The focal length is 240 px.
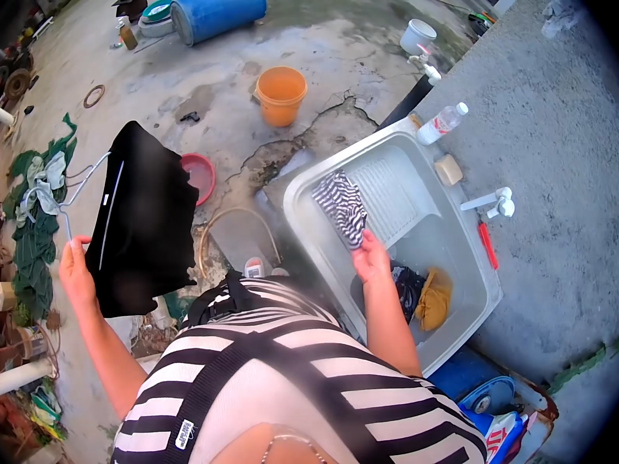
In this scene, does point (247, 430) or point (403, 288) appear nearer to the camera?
point (247, 430)

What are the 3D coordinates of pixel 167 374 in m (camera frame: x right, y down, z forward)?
(-0.135, 0.139, 0.170)

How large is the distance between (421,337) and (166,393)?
3.000ft

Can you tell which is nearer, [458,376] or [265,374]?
[265,374]

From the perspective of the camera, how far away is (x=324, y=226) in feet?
2.167

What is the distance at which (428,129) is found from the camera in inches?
24.34

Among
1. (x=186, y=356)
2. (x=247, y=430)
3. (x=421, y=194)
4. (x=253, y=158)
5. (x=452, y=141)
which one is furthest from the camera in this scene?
(x=253, y=158)

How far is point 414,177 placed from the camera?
0.774 m

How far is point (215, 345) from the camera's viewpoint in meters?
0.204

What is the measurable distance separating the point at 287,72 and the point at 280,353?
156.3cm

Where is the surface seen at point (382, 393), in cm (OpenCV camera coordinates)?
(7.4, 15.6, 18.5)

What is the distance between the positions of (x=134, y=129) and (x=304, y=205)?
0.469 meters

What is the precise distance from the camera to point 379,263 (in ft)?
1.679

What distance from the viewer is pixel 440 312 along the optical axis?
81.6cm

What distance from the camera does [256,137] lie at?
1.682 m

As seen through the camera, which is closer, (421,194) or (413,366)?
(413,366)

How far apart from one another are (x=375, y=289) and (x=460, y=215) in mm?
490

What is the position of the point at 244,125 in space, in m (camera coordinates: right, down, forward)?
(-0.485, -0.817, 1.640)

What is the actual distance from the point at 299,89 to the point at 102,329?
1591 mm

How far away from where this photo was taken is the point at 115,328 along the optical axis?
4.006 feet

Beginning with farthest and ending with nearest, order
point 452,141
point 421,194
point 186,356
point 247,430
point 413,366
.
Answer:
1. point 421,194
2. point 452,141
3. point 413,366
4. point 186,356
5. point 247,430

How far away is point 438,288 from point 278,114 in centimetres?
144.9

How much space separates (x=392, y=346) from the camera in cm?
40.4
